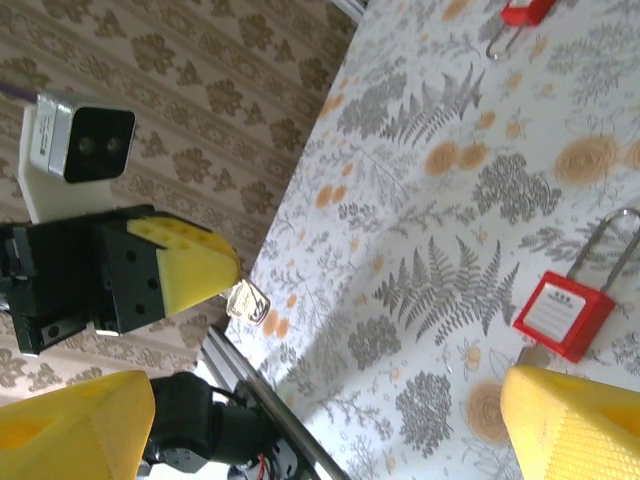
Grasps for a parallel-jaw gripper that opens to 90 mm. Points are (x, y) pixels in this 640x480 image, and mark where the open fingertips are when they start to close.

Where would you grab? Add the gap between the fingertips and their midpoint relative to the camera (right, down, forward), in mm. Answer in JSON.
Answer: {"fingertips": [[539, 361], [592, 273]], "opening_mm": 66, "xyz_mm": [157, 51, 250]}

